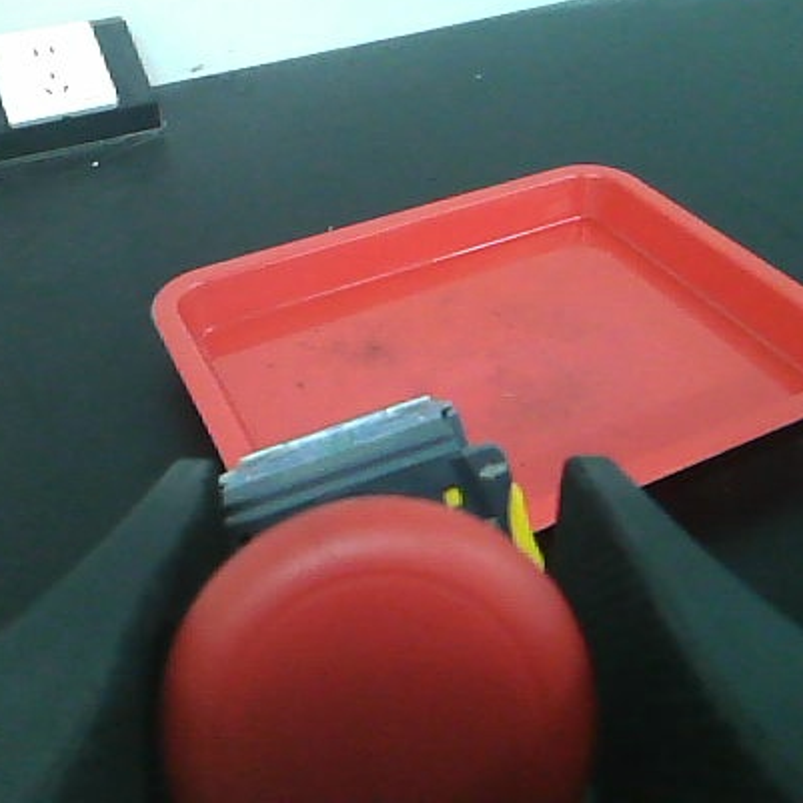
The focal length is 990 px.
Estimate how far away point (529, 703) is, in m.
0.070
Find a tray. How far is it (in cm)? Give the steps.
Position in the image: (565, 303)
Edge pixels: (215, 441), (790, 280)
Span in the image = √((790 - 215)² + (441 - 280)²) = 597 px
Actual span ≈ 33.0 cm
Depth = focal length × actual span / span in the image = 990 × 33.0 / 597 = 54.7 cm
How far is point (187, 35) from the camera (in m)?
0.898
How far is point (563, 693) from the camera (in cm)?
7.2
